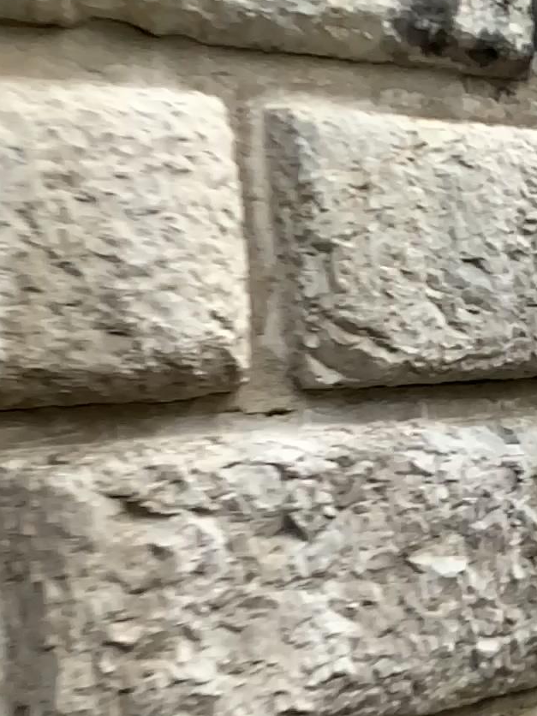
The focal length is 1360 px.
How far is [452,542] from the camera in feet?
5.74

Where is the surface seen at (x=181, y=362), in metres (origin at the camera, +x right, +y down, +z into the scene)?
(-0.10, 0.01, 1.60)

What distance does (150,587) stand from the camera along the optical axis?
5.07 feet

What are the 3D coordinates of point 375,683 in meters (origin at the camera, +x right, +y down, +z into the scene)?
(0.13, 0.41, 1.69)

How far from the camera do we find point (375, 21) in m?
1.83

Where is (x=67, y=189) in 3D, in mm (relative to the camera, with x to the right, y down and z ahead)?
(-222, -186, 1544)

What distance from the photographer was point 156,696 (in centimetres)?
154

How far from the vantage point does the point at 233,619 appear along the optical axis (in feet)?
5.21

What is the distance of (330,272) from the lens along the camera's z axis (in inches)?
68.5

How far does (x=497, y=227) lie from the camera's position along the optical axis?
6.05 ft

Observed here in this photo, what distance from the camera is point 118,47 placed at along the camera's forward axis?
1684 mm

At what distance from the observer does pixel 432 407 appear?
6.05ft
